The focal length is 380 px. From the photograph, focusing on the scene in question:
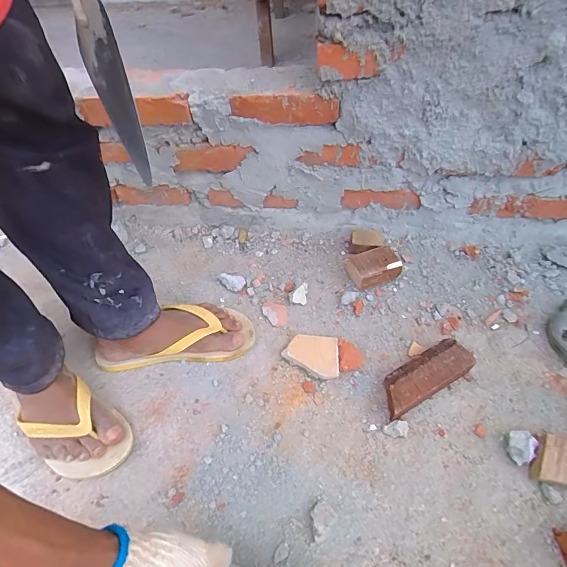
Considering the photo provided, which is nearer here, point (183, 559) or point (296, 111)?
point (183, 559)

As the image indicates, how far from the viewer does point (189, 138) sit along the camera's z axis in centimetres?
64.1

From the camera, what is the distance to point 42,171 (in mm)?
397

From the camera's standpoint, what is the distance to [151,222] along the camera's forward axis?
0.782 m

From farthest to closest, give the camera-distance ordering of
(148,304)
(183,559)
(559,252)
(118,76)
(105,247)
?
(559,252)
(148,304)
(105,247)
(118,76)
(183,559)

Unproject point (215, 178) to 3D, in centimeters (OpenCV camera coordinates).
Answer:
(-12.2, -19.0, 69.5)

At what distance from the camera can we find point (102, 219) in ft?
1.539

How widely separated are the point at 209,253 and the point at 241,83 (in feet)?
1.010

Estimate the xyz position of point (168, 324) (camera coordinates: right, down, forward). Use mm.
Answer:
(-177, 63, 595)

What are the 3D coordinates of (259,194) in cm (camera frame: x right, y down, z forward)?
(-4.4, -16.5, 70.8)

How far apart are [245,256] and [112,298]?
0.943 feet

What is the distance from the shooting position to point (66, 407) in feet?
1.696

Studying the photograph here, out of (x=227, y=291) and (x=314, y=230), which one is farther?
(x=314, y=230)

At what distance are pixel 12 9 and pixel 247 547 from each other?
57.0 centimetres

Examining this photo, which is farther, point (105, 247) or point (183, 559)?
point (105, 247)

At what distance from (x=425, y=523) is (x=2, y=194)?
1.985 ft

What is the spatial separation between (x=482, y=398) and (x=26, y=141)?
2.090 feet

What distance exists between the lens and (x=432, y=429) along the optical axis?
0.520m

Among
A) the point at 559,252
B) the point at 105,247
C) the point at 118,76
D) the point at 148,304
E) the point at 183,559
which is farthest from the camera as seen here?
the point at 559,252

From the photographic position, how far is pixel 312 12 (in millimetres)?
1533

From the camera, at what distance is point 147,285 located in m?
0.582

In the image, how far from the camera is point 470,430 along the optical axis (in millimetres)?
517

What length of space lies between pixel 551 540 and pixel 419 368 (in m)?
0.228
